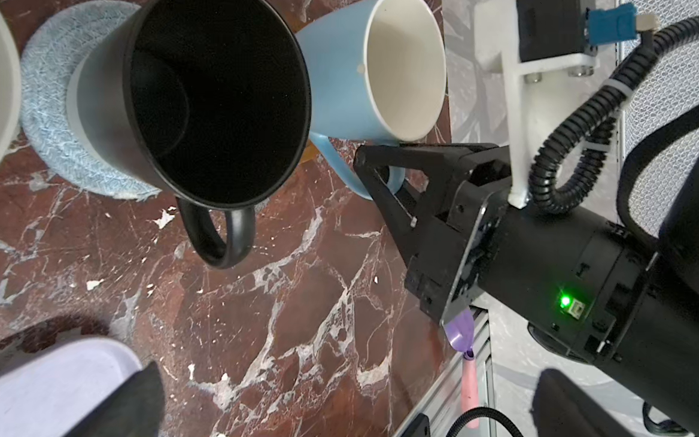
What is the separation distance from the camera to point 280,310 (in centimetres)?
34.2

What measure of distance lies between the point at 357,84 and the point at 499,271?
0.371 feet

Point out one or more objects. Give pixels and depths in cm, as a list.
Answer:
- grey-blue coaster [48,97]: 19.6 cm
- blue mug [348,78]: 21.6 cm
- black mug [210,97]: 23.4 cm

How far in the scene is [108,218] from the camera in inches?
9.14

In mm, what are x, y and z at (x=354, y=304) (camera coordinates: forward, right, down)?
(420, 5, 78)

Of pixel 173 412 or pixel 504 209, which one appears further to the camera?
pixel 173 412

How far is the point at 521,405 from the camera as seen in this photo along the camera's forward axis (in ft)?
2.337

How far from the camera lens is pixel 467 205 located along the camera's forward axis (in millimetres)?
169

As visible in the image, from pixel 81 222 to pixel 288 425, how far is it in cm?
23.4

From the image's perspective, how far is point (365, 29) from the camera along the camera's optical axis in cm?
20.5

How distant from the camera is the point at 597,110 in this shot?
0.161m

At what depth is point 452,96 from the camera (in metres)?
0.608

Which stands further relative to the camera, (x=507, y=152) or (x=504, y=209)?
(x=507, y=152)

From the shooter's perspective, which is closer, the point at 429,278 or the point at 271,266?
the point at 429,278

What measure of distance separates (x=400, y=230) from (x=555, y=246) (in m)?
0.083

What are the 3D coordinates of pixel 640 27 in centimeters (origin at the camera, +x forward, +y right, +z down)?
(15.5, 11.7, -7.2)

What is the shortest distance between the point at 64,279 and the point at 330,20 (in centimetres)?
20.1

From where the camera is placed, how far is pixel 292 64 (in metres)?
0.190
